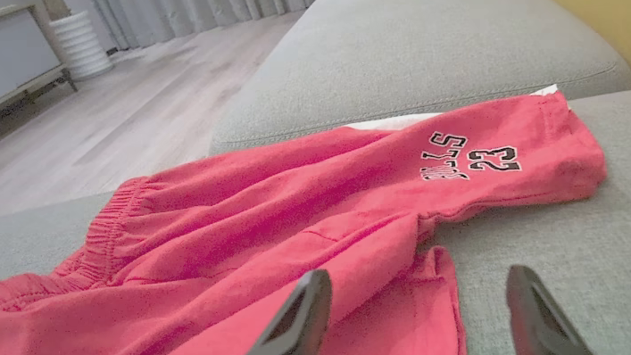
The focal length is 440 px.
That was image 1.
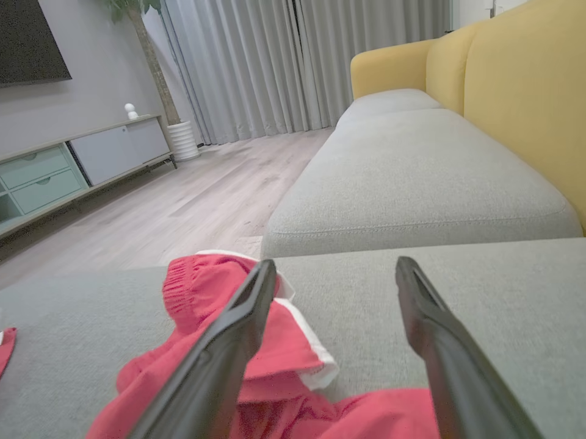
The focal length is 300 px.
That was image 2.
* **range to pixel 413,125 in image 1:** 0.29 metres
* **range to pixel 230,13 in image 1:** 3.71 metres
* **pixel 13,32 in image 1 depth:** 2.67 metres
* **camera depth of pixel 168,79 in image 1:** 2.65 metres
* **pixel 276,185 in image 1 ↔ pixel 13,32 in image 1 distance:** 2.91 metres
